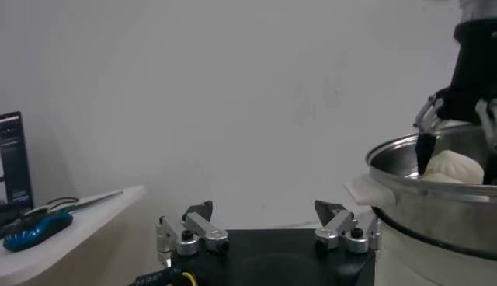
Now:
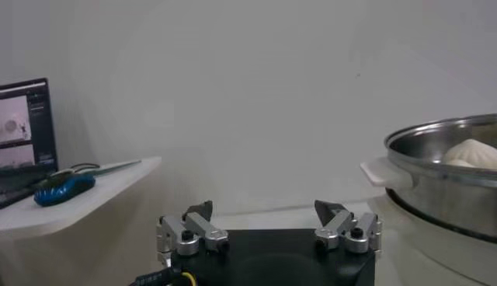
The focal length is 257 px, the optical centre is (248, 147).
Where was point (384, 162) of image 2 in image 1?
[367, 180]
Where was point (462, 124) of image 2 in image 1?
[437, 135]
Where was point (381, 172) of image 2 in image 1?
[365, 190]
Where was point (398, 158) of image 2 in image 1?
[380, 175]
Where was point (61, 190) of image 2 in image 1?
[34, 232]
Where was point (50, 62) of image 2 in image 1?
[23, 95]
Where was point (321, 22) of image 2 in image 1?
[295, 44]
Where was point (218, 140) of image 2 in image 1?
[202, 164]
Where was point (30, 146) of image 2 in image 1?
[3, 183]
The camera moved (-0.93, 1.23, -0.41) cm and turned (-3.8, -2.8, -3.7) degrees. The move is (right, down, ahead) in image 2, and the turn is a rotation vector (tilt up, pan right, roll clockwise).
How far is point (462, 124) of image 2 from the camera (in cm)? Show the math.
In image 1: (437, 135)
Lens distortion: small
With the camera's turn undone = (437, 135) rotated by (3.8, 2.8, 3.7) degrees = (459, 130)
Disparity in y = 130 - 124 = 6 px, too small to triangulate
Depth ≈ 43.8 cm
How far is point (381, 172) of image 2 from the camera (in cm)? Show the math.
In image 1: (365, 190)
Lens distortion: small
With the camera's turn undone = (365, 190) rotated by (3.8, 2.8, 3.7) degrees = (377, 181)
Disparity in y = 181 - 172 = 9 px, too small to triangulate
Depth ≈ 34.4 cm
